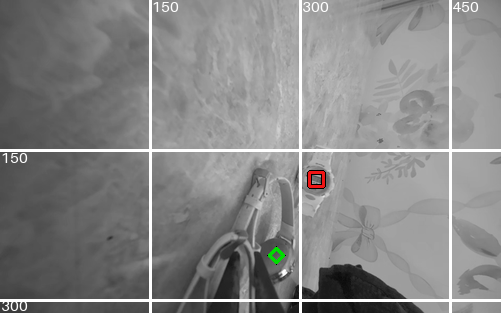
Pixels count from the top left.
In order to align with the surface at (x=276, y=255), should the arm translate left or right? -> right
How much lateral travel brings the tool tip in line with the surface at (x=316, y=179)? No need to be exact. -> 64 millimeters to the right
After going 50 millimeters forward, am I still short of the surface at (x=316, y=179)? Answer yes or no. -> yes
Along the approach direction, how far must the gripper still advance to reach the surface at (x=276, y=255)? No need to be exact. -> 18 millimeters
